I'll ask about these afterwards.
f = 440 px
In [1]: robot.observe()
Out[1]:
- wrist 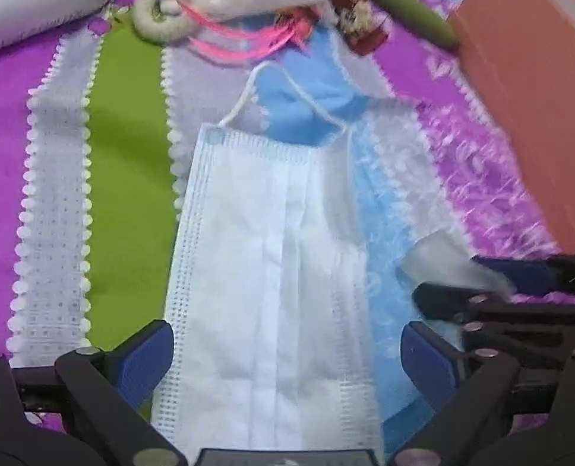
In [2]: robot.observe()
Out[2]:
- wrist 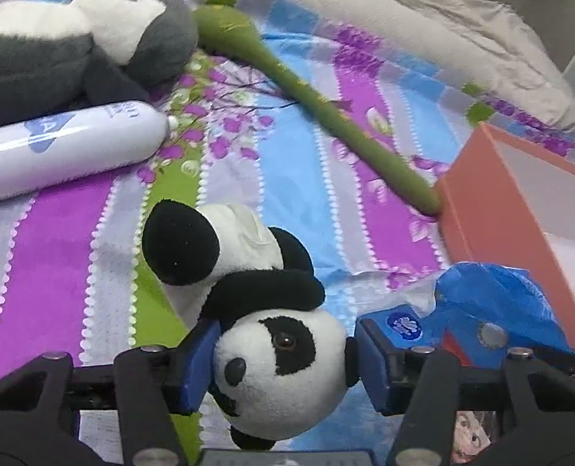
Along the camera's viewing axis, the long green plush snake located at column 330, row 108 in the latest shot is 53.8 cm out.
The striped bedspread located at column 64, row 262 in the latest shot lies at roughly 30.0 cm from the camera.
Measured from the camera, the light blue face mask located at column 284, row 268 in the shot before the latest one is 21.5 cm away.
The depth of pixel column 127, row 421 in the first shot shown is 6.9 cm.
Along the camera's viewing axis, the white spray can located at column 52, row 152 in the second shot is 32.1 cm out.
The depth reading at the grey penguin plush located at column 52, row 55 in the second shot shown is 33.7 cm.
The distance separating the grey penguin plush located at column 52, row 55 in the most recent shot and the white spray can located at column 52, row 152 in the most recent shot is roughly 9.8 cm.
